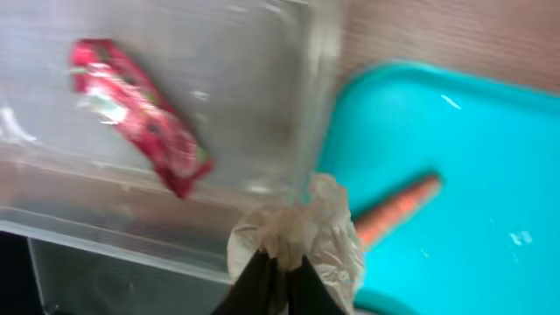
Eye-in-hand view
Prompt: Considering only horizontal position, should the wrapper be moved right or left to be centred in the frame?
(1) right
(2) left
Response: (1) right

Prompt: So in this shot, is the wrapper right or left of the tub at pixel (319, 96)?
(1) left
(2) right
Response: (1) left

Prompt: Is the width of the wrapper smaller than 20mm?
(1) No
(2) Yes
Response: (1) No

